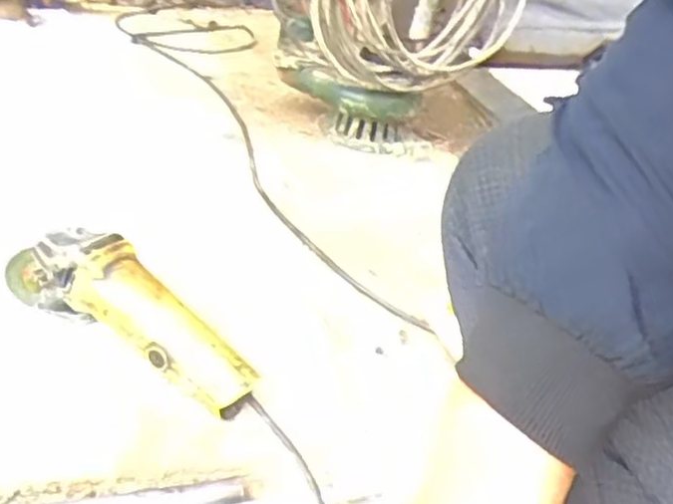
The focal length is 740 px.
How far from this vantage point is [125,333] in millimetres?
717

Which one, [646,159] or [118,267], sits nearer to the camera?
[646,159]

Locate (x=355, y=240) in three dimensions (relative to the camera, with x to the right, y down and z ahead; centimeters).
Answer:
(2.7, -1.6, 105.3)

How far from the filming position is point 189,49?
5.948 ft

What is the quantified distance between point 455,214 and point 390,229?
657 millimetres

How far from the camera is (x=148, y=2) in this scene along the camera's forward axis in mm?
2257

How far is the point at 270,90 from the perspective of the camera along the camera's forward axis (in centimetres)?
159.7

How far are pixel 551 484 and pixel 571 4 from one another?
1.71 metres

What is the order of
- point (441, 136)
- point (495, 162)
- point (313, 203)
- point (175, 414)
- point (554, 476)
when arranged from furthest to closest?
point (441, 136)
point (313, 203)
point (175, 414)
point (495, 162)
point (554, 476)

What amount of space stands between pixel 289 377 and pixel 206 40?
4.285 feet

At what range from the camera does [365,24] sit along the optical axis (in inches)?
49.69

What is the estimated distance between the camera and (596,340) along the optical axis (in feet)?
0.92

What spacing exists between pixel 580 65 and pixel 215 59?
0.94 m

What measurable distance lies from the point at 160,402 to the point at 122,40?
4.316 ft

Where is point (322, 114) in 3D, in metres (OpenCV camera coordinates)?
(-0.027, -0.268, 1.440)

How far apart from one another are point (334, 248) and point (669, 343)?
749 millimetres

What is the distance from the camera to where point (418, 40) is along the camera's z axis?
1273 mm

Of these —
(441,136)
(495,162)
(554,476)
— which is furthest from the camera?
(441,136)

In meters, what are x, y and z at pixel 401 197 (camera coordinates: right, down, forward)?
(0.104, -0.087, 1.186)

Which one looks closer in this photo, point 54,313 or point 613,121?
point 613,121

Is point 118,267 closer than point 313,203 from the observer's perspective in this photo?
Yes

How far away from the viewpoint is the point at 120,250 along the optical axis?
2.423 ft

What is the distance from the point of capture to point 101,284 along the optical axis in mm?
712
